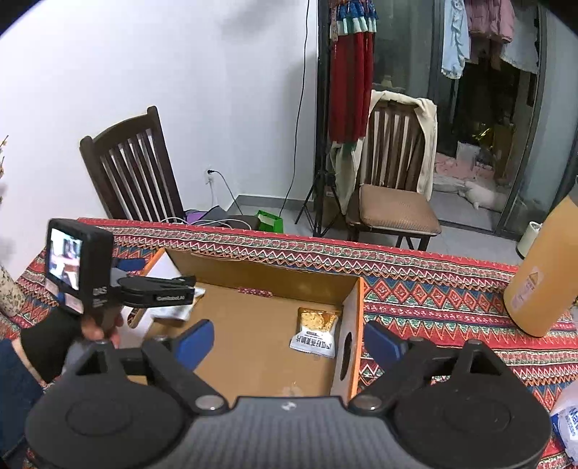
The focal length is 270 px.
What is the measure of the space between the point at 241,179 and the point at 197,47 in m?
1.007

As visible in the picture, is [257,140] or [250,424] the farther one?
[257,140]

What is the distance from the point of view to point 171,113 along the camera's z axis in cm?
102.1

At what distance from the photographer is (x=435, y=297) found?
41.9 centimetres

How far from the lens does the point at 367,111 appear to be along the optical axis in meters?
1.095

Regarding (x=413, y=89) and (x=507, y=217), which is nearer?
(x=413, y=89)

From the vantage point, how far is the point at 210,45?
111.8 centimetres

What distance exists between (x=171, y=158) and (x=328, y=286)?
1083mm

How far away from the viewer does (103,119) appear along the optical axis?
2.146 feet

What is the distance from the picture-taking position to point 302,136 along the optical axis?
1.621 metres

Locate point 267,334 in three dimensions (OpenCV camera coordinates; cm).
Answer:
(-3.2, 10.6, 37.5)

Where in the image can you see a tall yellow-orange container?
[542,277]

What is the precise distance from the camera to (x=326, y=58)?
1072 mm

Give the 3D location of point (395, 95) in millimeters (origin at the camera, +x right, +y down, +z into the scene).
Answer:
(525, -826, 1076)

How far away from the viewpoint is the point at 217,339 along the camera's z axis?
36.7cm

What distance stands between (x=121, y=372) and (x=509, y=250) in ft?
8.129

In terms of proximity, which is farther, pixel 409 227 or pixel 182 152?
pixel 182 152

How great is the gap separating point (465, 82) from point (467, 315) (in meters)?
3.228
